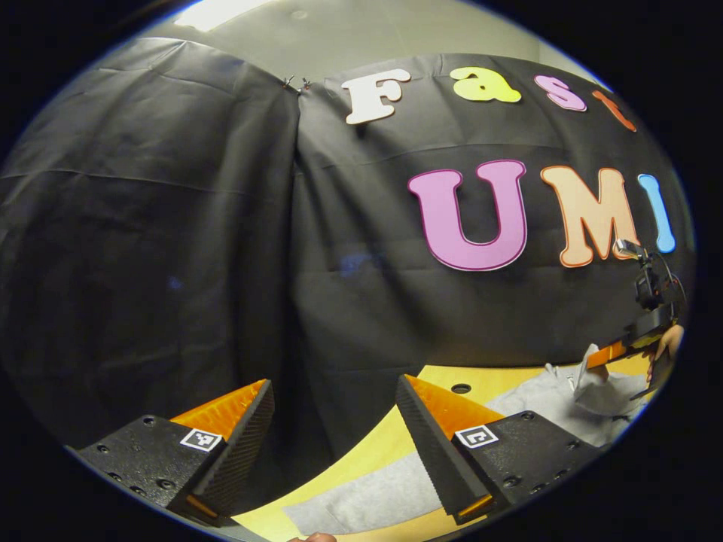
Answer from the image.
Work out how far pixel 361,246 is from the camera's viewpoint. Answer in cm.
=> 71.4
I'd like to know the distance between pixel 506,251 and pixel 360,335. Answer in cm.
=> 49.7
Which is closer to the camera if you compare pixel 222,326 and pixel 496,263?
=> pixel 222,326
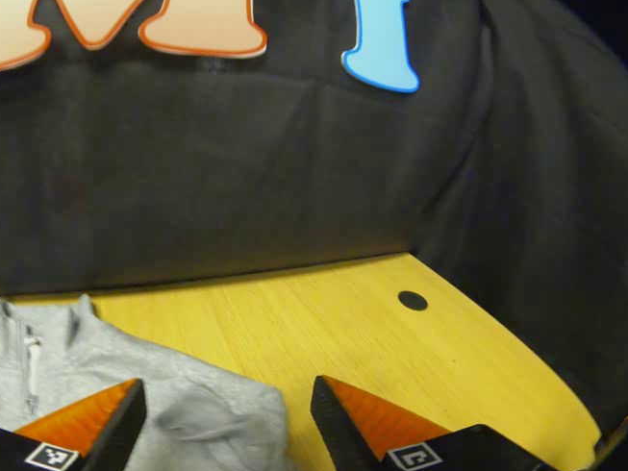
Work out how far the wooden table at 289,329 is from the camera's viewpoint. Answer in cm.
=> 35.9
I'd like to know the distance between pixel 148,151 and the wooden table at 289,329. Answer in cm.
=> 29.1
Which is closer to the camera if you compare pixel 283,202 and pixel 29,362?
=> pixel 29,362
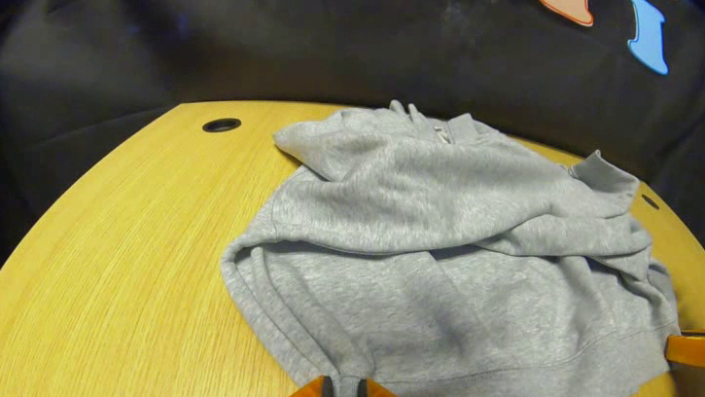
Work out how far the wooden table at 98,312 is from the camera's viewpoint. Answer in cm.
=> 13.9
I'd like to know the distance between the grey sweatshirt at 448,283 and the wooden table at 98,312. Answer in cm.
=> 22.7
Which is closer to the camera if you compare the grey sweatshirt at 448,283 and pixel 525,135?
=> grey sweatshirt at 448,283
